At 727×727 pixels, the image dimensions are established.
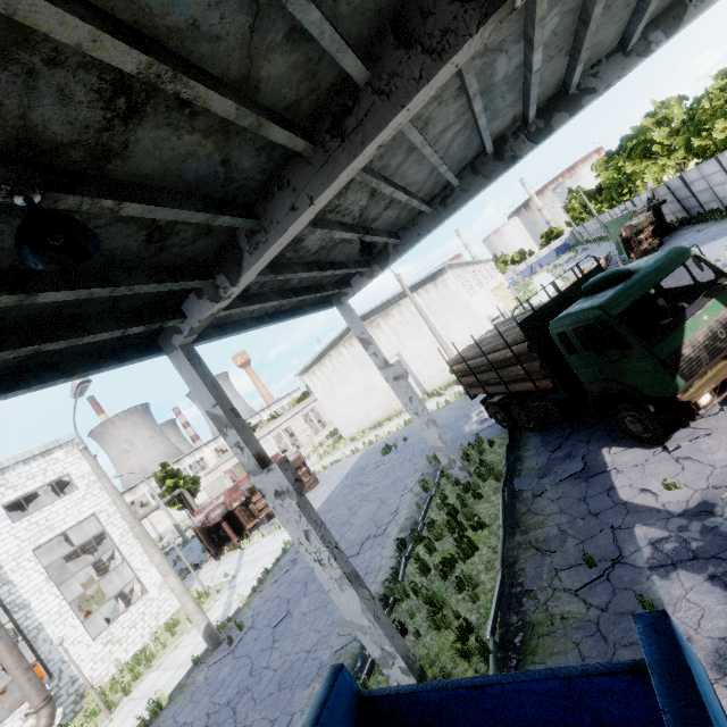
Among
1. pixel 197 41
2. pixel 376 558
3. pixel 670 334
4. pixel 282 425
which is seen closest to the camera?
pixel 197 41

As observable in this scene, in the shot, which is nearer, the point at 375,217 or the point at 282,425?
the point at 375,217

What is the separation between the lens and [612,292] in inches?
310

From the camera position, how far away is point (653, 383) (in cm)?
746

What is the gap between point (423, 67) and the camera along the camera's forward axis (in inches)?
156

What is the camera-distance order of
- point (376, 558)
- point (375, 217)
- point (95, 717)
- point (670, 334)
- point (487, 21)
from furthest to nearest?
point (95, 717)
point (376, 558)
point (375, 217)
point (670, 334)
point (487, 21)

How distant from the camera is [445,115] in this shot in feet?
22.7

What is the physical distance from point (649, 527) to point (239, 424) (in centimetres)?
778

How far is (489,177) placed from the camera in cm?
1009

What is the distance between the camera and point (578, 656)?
547 centimetres

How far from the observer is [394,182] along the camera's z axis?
7.95m

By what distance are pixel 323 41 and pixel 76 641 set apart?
24057 mm

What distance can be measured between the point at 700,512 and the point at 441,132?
28.1 ft

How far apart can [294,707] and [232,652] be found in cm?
516

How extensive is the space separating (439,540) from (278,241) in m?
9.21

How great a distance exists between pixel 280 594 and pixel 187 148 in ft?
48.7

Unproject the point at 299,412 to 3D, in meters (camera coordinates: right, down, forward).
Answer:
(-8.19, 6.31, 46.41)

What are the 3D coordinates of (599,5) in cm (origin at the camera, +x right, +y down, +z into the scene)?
(376, -572, 580)

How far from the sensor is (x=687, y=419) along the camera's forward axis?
7.29 m

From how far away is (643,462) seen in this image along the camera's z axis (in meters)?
8.23

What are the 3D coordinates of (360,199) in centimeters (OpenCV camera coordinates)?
(-6, -343, 759)

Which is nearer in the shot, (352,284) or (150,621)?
(352,284)
